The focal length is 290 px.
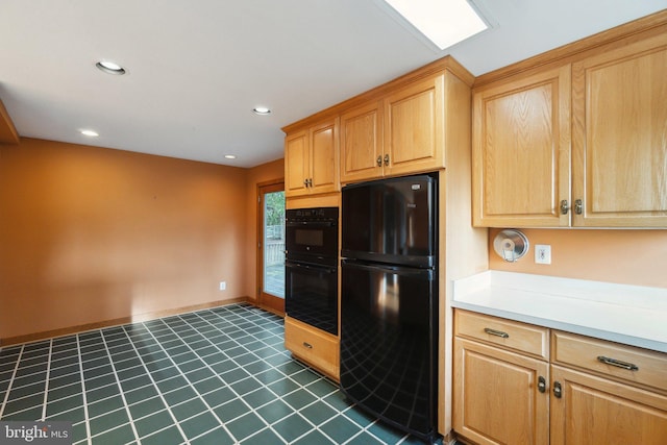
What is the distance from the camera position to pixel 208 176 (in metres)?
4.62

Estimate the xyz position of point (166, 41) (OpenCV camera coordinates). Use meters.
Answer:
(-0.89, -0.96, 1.55)

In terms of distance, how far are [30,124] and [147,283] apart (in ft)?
7.22

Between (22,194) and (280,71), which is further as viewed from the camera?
(22,194)

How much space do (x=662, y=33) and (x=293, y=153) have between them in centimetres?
241

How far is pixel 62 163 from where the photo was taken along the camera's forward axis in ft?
11.4

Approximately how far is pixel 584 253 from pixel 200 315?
175 inches

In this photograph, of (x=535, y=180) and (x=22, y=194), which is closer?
(x=535, y=180)

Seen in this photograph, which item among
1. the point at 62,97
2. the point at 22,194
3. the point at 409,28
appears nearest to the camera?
the point at 409,28

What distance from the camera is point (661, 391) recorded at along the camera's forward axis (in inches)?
46.5

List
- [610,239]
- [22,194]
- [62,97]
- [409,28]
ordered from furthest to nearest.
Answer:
1. [22,194]
2. [62,97]
3. [610,239]
4. [409,28]

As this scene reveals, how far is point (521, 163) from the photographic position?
69.4 inches

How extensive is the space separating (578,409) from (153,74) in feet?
9.79

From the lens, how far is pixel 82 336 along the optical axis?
347cm

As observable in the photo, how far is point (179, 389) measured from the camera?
2352 mm

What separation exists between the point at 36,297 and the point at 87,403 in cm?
202

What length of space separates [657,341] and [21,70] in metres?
3.62

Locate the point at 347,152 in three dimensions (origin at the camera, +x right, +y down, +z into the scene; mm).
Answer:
(109, -541, 2262)

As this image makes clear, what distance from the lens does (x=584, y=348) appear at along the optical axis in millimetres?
1353

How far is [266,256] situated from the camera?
479cm

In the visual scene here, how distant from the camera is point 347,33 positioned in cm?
149

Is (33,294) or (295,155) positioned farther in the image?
(33,294)

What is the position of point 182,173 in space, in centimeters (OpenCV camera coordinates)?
(-225, -73, 436)
